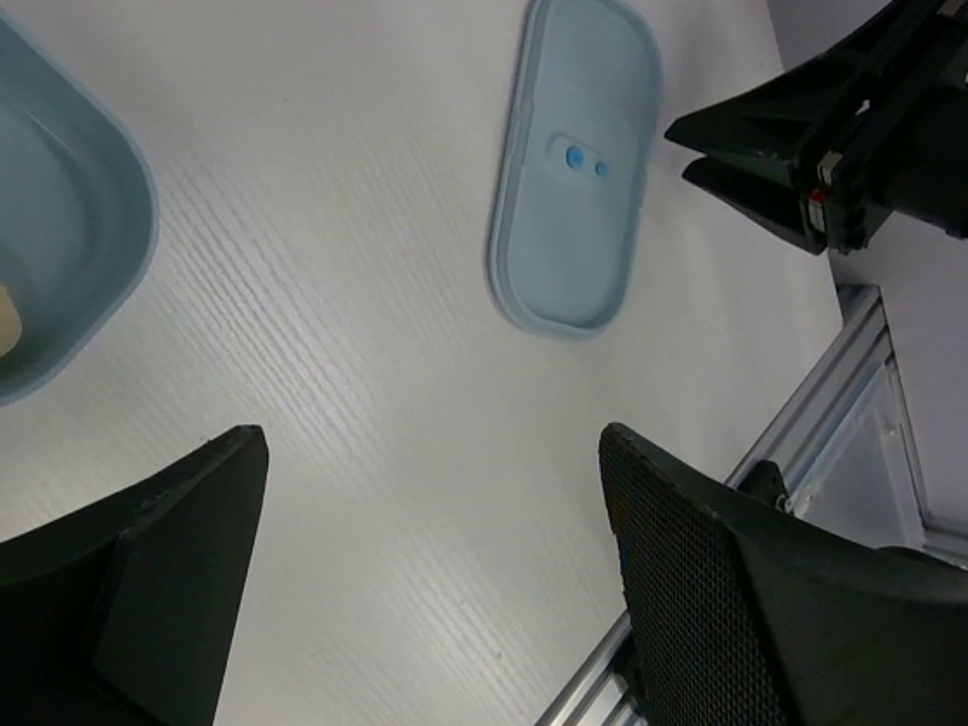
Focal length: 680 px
Question: I want to know how far the lid is from the camera. Report lengths in cm.
Answer: 36.1 cm

Question: How far to the left or right of where the gripper is pointing is the lid, in cm?
Answer: 8.3 cm right

